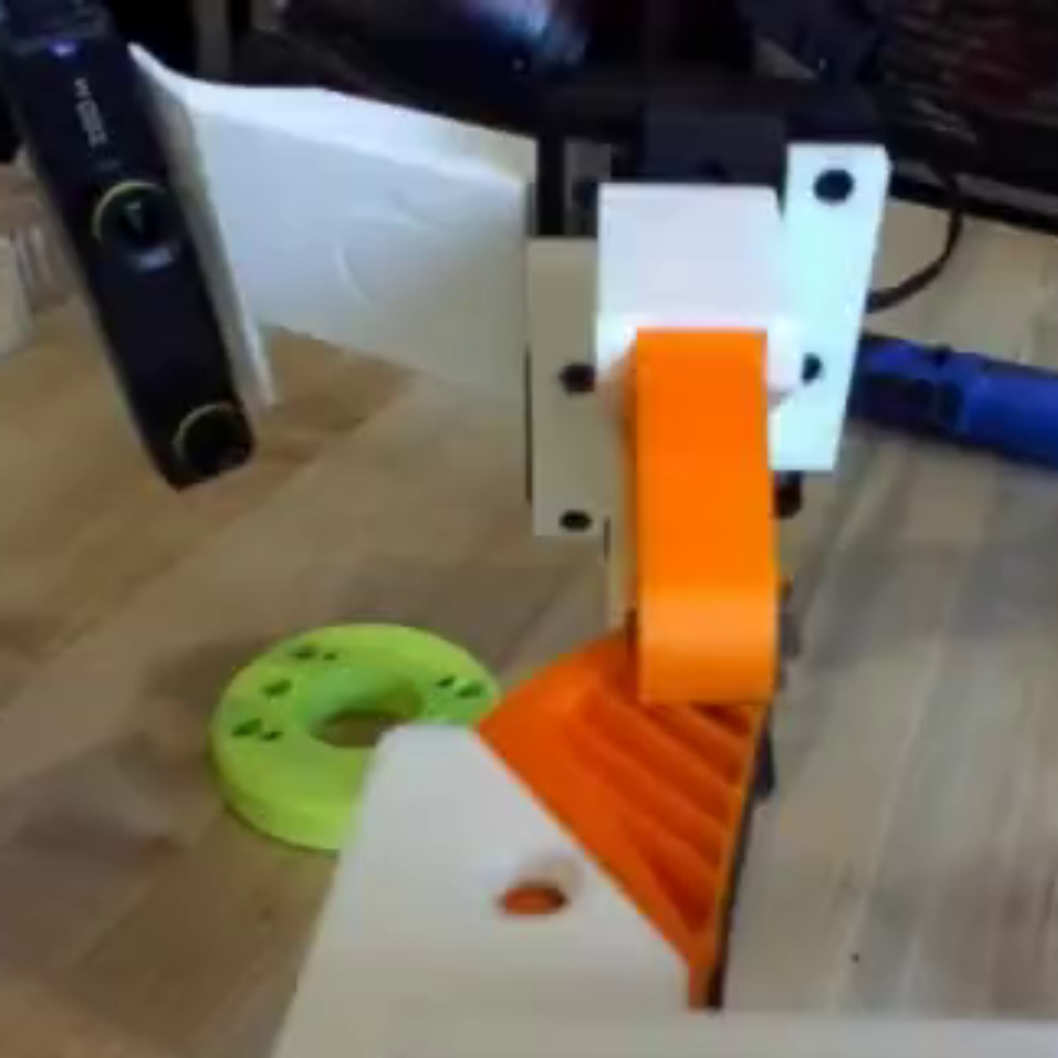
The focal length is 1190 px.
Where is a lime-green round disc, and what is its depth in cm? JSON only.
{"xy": [351, 680], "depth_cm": 39.6}
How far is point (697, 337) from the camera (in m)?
0.170
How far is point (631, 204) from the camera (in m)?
0.192
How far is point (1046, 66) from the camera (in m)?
1.489
